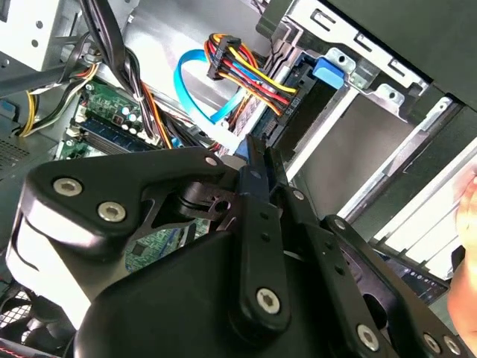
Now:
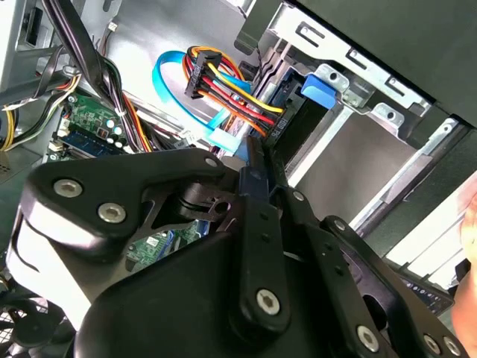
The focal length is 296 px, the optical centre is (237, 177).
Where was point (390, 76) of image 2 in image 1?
[392, 58]
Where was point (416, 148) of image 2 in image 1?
[414, 125]
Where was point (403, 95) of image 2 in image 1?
[404, 75]
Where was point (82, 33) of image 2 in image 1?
[111, 20]
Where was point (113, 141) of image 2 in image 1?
[128, 127]
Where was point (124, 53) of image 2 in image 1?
[140, 43]
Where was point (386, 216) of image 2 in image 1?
[387, 187]
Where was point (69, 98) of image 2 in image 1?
[87, 85]
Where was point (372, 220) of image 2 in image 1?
[374, 191]
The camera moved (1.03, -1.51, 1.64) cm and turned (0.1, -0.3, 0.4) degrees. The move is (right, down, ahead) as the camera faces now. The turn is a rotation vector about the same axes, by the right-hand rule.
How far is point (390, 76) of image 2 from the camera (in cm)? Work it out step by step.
In image 1: (392, 58)
Lens distortion: small
Corrected for the turn = (392, 58) rotated by (-0.1, 0.3, -0.4) degrees = (393, 57)
Parallax in y = 57 - 76 = -19 px
Pixels from centre = 57 - 177 = -120 px
Depth = (focal length · move down - pixels from centre · move ahead) / parallax = (296 · (-1.51) - (-120) · 1.64) / (-19) = (-446.96 - (-196.8)) / (-19) = -250.16 / (-19) = 13.2 cm
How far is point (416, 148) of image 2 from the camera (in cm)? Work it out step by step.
In image 1: (414, 125)
Lens distortion: small
Corrected for the turn = (414, 125) rotated by (-0.1, 0.3, -0.4) degrees = (416, 124)
Parallax in y = 124 - 148 = -24 px
Pixels from centre = 124 - 177 = -53 px
Depth = (focal length · move down - pixels from centre · move ahead) / parallax = (296 · (-1.51) - (-53) · 1.64) / (-24) = (-446.96 - (-86.92)) / (-24) = -360.04 / (-24) = 15.0 cm
